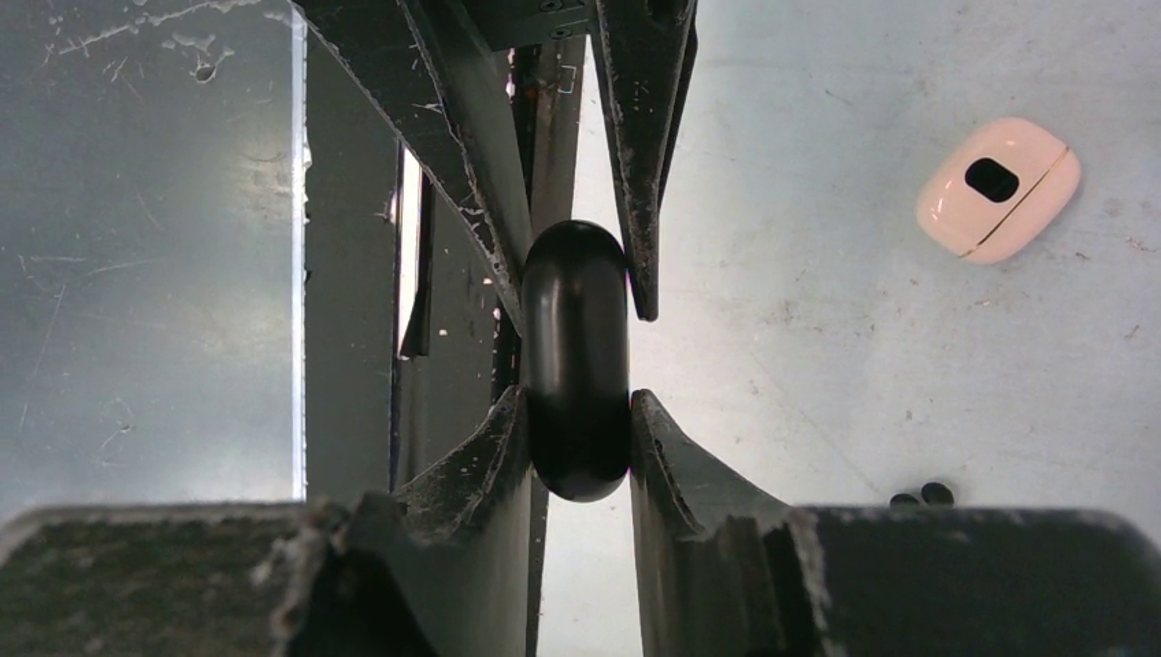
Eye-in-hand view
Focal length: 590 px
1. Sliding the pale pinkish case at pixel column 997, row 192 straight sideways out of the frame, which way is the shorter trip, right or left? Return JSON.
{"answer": "right"}
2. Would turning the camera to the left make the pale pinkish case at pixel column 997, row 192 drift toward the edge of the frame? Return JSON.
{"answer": "yes"}
